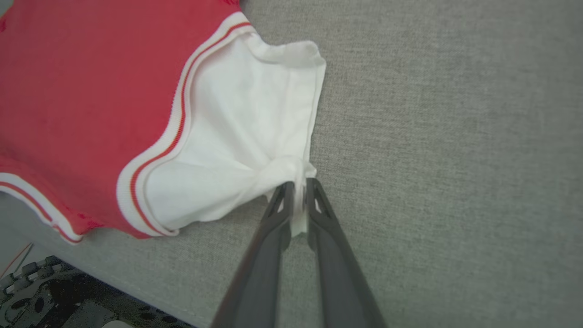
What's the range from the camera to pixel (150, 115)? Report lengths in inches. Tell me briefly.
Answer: Roughly 5.8 in from the viewpoint.
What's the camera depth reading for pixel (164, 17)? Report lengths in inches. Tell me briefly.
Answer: Looks like 6.1 in.
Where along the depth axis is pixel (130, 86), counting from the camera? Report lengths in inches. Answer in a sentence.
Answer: That's 6.1 in.
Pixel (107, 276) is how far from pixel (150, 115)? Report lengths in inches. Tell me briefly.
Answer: Looks like 4.8 in.
